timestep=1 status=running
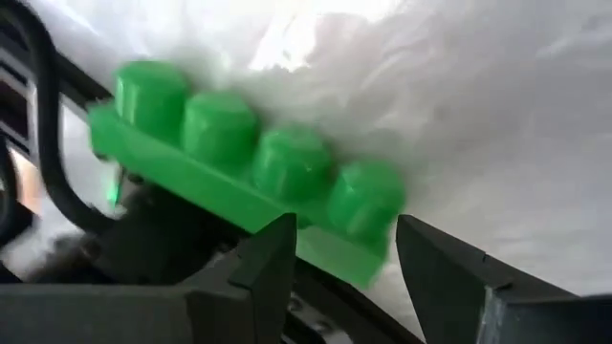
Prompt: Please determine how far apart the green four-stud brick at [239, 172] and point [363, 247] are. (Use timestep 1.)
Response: 57mm

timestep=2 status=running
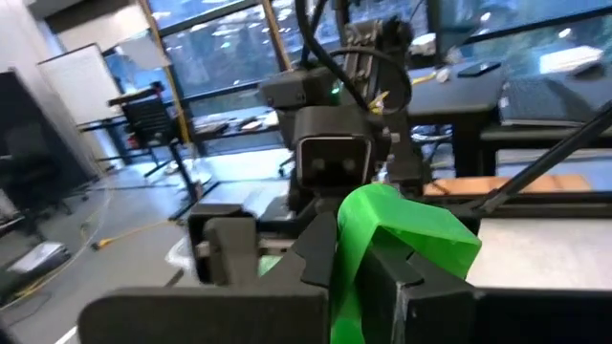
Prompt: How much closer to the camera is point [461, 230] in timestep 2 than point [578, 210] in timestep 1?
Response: 20mm

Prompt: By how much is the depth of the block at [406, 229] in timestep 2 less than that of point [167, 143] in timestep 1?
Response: 41mm

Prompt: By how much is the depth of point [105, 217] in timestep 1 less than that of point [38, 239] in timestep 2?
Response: 2919mm

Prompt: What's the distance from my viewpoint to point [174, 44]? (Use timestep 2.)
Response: 3735mm

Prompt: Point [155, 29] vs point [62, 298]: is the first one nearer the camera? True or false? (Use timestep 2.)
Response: False

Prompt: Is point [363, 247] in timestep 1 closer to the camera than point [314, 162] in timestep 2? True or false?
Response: True

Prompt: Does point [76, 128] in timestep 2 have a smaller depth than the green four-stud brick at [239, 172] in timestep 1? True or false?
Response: False

